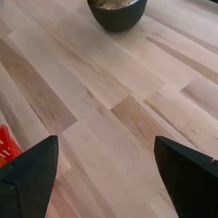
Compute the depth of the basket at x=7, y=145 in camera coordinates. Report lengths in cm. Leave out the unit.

24.2

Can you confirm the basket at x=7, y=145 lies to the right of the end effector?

No

